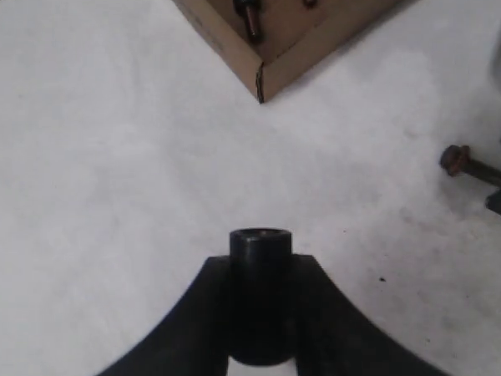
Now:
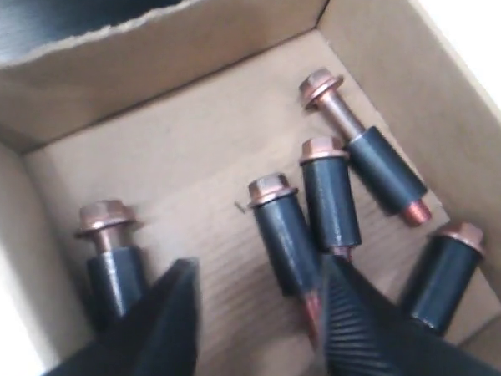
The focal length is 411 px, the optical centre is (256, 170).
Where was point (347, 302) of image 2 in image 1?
on the gripper
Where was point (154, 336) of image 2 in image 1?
on the gripper
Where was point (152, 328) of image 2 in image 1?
on the gripper
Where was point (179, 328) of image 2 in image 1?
on the gripper
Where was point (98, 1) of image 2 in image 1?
out of view
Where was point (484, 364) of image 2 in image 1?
on the gripper
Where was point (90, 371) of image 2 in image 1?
on the gripper
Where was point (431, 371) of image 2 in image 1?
on the gripper
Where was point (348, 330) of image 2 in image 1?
on the gripper
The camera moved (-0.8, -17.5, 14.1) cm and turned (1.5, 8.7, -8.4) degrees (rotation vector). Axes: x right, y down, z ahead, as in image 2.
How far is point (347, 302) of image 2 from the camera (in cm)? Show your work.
Same point in image 1: it moves with the camera, so can't triangulate
Depth by eye ≈ 9.1 cm
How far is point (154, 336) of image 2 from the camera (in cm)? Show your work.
Same point in image 1: it moves with the camera, so can't triangulate
Depth by eye ≈ 7.7 cm
